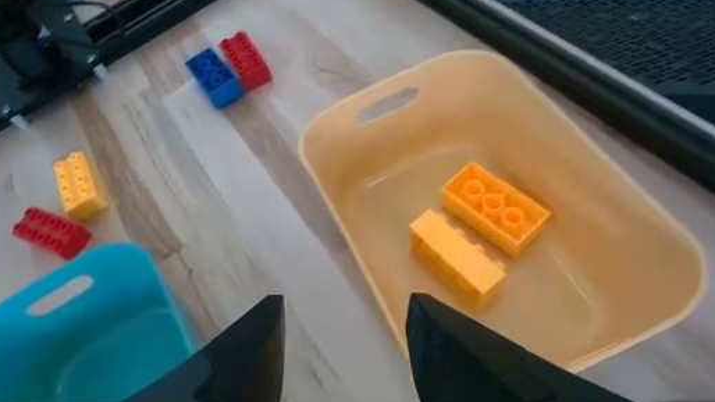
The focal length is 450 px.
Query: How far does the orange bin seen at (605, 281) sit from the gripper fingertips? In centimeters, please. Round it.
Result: ~23 cm
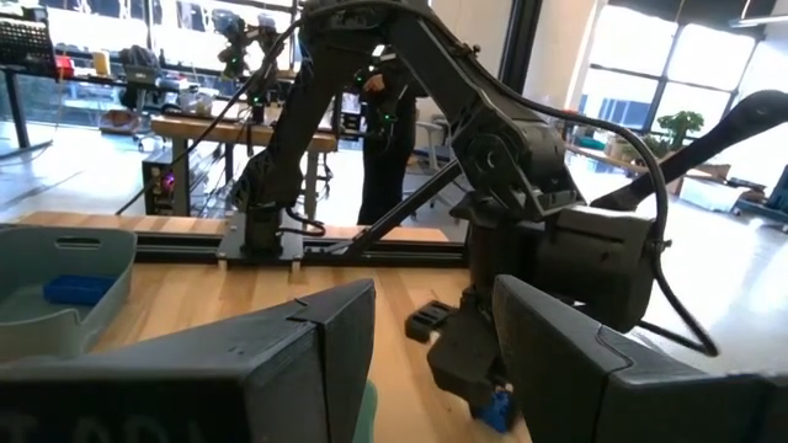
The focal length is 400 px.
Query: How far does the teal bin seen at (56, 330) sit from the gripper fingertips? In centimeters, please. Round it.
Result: ~39 cm
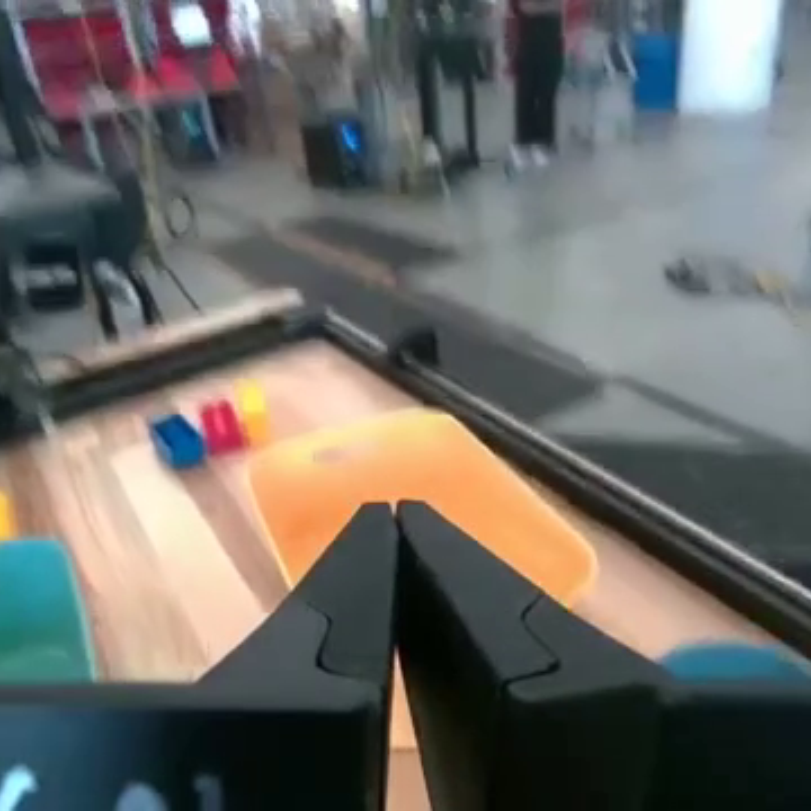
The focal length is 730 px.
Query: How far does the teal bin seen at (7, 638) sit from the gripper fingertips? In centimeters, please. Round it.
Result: ~41 cm
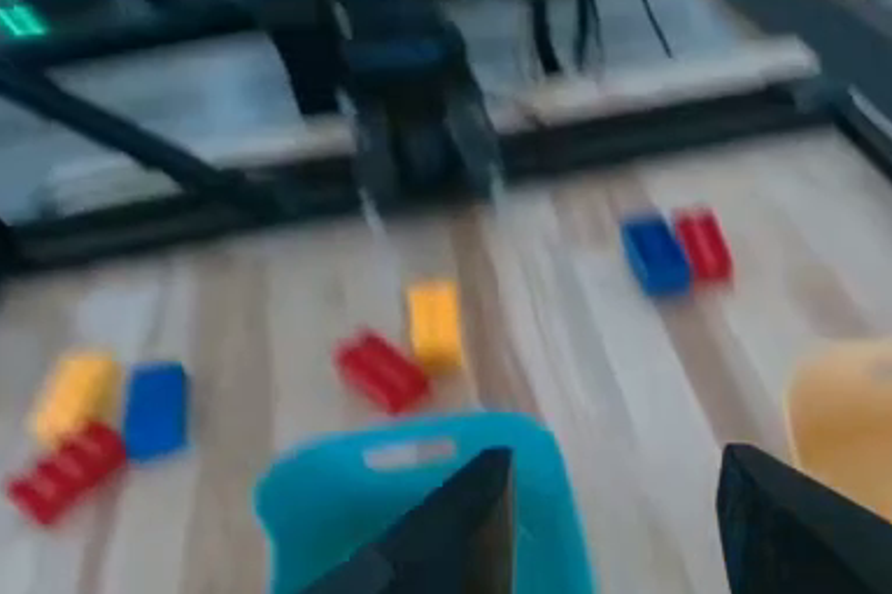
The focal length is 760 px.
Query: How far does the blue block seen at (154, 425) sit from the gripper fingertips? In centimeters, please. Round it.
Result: ~43 cm
